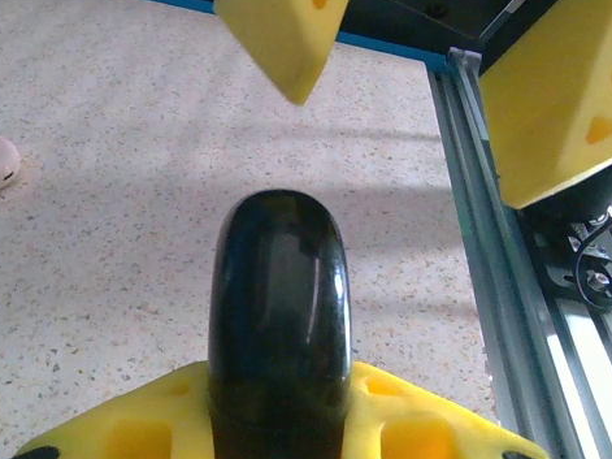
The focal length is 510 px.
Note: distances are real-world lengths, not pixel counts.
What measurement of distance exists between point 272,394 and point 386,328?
0.251m

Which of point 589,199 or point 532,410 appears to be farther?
point 589,199

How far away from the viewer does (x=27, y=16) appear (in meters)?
0.500

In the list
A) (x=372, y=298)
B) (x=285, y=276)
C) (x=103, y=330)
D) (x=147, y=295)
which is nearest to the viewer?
(x=285, y=276)

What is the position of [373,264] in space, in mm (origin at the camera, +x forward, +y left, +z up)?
(341, -44, -23)

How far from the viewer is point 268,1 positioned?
0.088 meters

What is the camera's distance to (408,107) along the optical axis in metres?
0.518

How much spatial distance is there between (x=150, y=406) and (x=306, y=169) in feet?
1.120

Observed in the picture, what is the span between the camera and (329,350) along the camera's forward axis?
0.214ft

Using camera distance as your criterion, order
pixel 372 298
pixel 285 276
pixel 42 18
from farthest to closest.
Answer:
pixel 42 18 → pixel 372 298 → pixel 285 276

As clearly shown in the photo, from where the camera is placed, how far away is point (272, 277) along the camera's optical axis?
0.066 meters

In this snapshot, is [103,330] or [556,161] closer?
[556,161]

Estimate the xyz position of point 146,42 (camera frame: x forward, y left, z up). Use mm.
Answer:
(507, 166, 194)

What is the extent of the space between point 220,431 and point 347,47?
1.938 ft

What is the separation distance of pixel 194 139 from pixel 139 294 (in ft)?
0.529

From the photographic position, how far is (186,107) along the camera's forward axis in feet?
1.426

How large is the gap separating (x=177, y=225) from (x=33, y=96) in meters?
0.190

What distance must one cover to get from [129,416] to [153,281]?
23.3cm

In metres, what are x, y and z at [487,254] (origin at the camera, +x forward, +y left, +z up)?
(0.397, -0.138, -0.019)

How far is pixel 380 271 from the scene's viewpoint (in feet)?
1.111

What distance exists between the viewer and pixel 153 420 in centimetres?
6.8

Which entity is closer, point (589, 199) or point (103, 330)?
point (103, 330)

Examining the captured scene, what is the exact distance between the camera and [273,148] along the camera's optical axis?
1.363ft
